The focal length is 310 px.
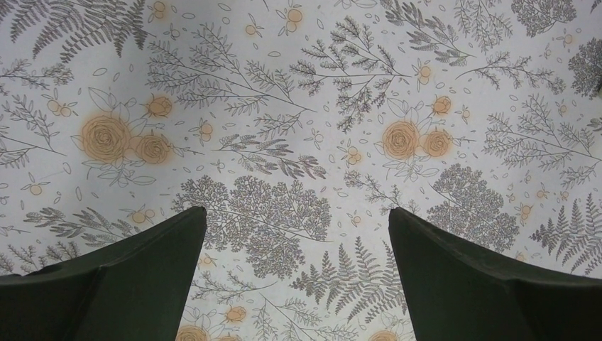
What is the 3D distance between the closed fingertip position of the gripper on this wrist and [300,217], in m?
0.16

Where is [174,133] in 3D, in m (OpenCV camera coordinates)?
(-0.117, -0.036, 0.278)

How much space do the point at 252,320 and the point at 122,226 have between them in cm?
16.1

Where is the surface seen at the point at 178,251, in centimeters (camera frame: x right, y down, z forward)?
(-4.7, 3.0, 11.7)

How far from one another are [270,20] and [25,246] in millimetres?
303

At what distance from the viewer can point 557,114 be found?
33.3 centimetres

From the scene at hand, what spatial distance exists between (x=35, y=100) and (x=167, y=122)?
0.11 meters

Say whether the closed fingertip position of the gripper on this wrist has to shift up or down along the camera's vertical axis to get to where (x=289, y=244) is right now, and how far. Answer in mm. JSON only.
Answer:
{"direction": "down", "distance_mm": 53}

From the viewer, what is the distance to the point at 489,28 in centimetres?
30.4

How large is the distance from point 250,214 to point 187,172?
72 mm

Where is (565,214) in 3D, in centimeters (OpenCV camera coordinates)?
(31.1, 4.9, 35.7)

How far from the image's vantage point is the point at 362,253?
32.7 centimetres

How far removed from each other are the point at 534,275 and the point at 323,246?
0.26 m

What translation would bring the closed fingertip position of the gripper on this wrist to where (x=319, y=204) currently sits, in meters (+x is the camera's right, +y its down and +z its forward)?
(0.020, 0.013, 0.161)

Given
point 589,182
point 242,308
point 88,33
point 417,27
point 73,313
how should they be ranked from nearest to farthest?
point 73,313, point 88,33, point 417,27, point 242,308, point 589,182

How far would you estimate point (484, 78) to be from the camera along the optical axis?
0.31m

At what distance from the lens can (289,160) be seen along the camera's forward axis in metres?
0.30

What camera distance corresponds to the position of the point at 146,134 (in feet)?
0.90

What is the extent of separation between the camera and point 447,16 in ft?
0.97

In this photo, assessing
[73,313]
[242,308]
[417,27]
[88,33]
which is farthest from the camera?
[242,308]

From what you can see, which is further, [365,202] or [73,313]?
[365,202]

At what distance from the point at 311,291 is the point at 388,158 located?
0.16m

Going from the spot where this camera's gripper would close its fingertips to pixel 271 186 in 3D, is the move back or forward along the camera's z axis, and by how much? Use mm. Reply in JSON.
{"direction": "forward", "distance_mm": 151}

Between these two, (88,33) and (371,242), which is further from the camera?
(371,242)

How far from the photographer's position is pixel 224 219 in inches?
11.77

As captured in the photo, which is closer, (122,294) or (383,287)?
(122,294)

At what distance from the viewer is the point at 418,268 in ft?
0.37
